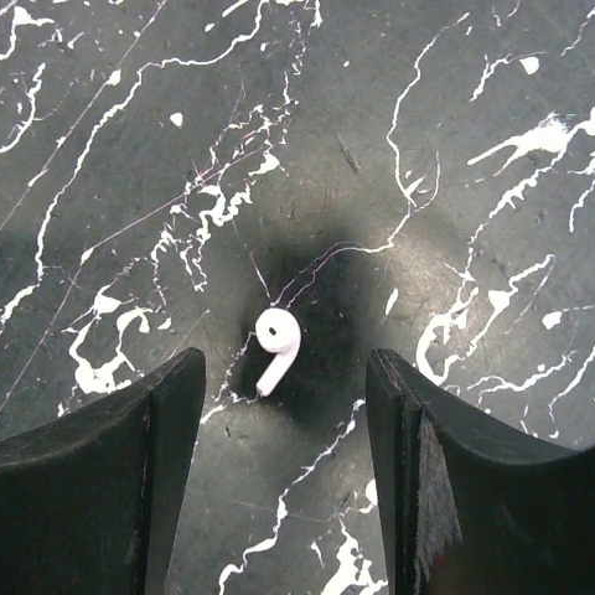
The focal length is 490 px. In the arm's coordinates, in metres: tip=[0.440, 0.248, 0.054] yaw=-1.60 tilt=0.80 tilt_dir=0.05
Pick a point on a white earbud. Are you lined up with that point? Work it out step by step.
White earbud: at (278, 331)
Where the gripper would land, going straight down: (292, 342)
Offset right in the picture: about -0.004 m
Offset up in the picture: about 0.005 m
Picture right, in the arm's axes = (cos(yaw), sin(yaw)) = (cos(-1.60), sin(-1.60)) = (-0.029, -1.000)
Picture up, in the arm's axes = (-sin(yaw), cos(yaw)) = (1.000, -0.029)
Move = offset right * picture right + offset up * picture up = -0.004 * (-0.029, -1.000) + 0.005 * (1.000, -0.029) = (0.005, 0.004) m
Target = tip + move = (0.440, 0.248) + (0.005, 0.004) = (0.445, 0.252) m
Length of the move = sqrt(0.005^2 + 0.004^2) = 0.006 m
Lined up (within 0.02 m)? 0.006 < 0.02, so yes
